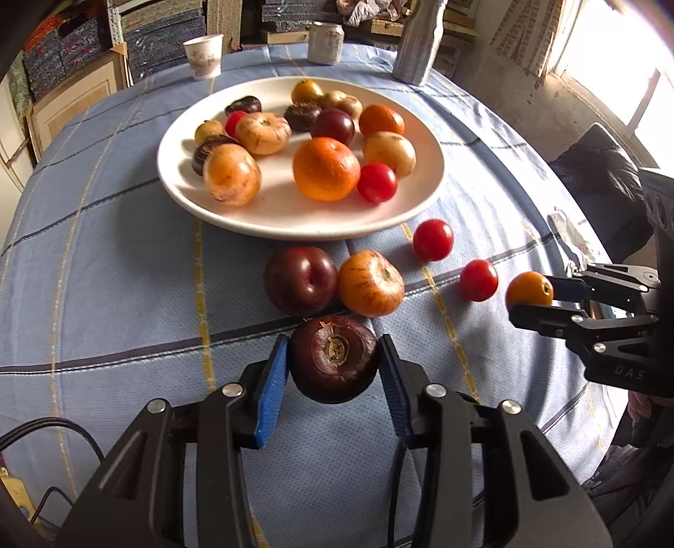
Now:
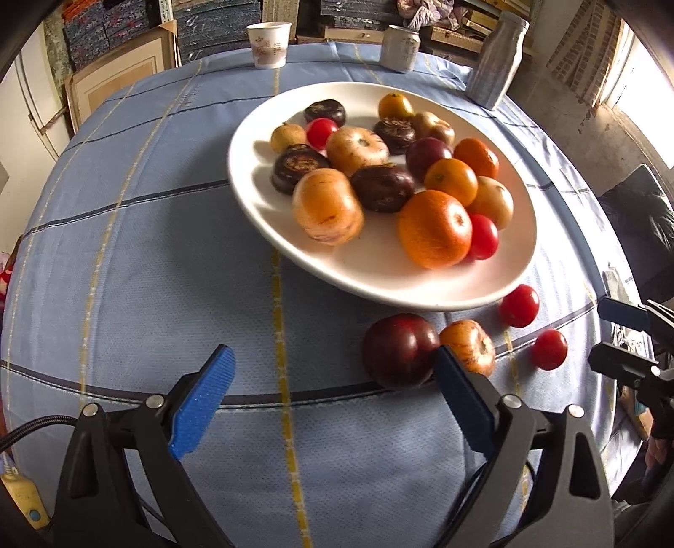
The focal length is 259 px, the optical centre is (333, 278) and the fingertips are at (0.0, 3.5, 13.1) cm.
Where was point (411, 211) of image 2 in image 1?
[298, 158]
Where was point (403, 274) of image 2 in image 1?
[302, 214]
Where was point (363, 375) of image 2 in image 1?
[276, 310]
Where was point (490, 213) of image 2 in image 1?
[387, 159]
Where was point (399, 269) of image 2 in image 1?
[298, 211]
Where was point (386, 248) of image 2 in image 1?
[289, 199]
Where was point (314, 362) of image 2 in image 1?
[232, 306]
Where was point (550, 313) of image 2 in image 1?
[480, 250]
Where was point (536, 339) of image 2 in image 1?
[460, 273]
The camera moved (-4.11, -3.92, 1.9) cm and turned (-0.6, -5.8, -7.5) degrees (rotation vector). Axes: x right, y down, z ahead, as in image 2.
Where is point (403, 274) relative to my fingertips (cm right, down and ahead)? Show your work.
Match in image 1: (302, 214)
Lens distortion: small
Without the rotation = (302, 214) rotated by (0.6, 5.8, 7.5) degrees = (337, 210)
Disparity in x = 337 - 403 = -66 px
Pixels from centre = 337 - 333 = 4 px
Depth = (focal length * move right - pixels from centre * move ahead) / disparity = (259 * (-4.11) - 4 * 1.9) / (-66) = (-1064.49 - 7.6) / (-66) = -1072.09 / (-66) = 16.2 cm
Right of the camera = (x - centre x) * depth / focal length = (403 - 333) * 16.2 / 259 = 4.4 cm
Down from the camera = (y - centre y) * depth / focal length = (274 - 278) * 16.2 / 259 = -0.3 cm
From the fingertips = (right, down, depth) - fingertips = (4.4, -0.3, 16.2) - (0.0, 3.5, 13.1) = (4.4, -3.8, 3.1) cm
Between the fingers? no
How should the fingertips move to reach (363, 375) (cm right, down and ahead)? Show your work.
Match in image 1: (276, 310)
Lens distortion: small
Without the rotation = (276, 310) rotated by (0.6, 5.8, 7.5) degrees = (300, 301)
Disparity in y = 301 - 375 = -74 px
Pixels from centre = 301 - 278 = 23 px
Depth = (focal length * move down - pixels from centre * move ahead) / disparity = (259 * (-3.92) - 23 * 1.9) / (-74) = (-1015.28 - 43.7) / (-74) = -1058.98 / (-74) = 14.3 cm
Right of the camera: about 1.8 cm
Down from the camera: about 5.6 cm
From the fingertips = (right, down, depth) - fingertips = (1.8, 5.6, 14.3) - (0.0, 3.5, 13.1) = (1.8, 2.1, 1.2) cm
Between the fingers? no
